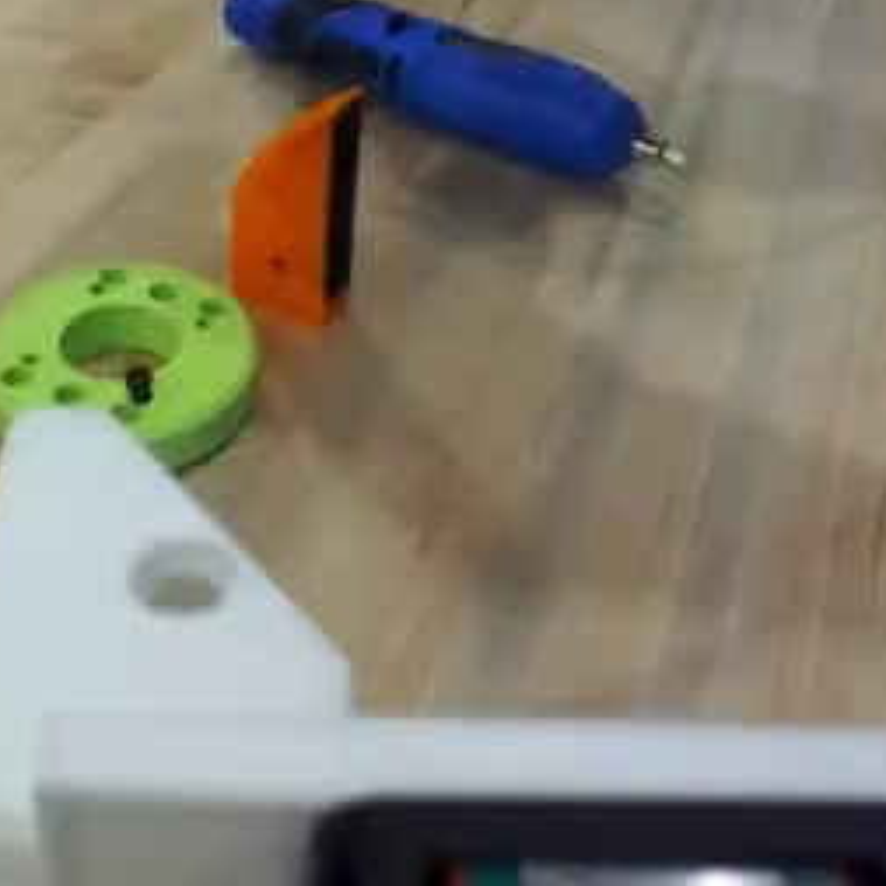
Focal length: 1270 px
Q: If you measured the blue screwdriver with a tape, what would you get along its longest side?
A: approx. 21.9 centimeters
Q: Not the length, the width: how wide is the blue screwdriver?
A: approx. 4.2 centimeters
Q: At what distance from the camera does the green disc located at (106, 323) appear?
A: approx. 42.4 centimeters
